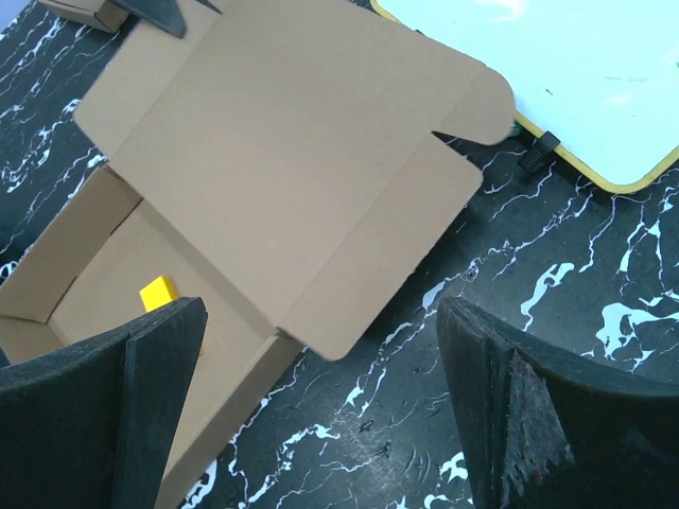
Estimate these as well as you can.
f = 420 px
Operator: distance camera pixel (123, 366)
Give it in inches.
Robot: 3.7
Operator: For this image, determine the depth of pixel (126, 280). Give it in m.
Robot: 0.431
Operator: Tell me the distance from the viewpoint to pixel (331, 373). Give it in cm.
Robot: 34.3
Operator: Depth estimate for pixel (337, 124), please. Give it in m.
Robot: 0.310
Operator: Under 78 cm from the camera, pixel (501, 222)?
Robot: yes
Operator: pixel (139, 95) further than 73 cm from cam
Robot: no
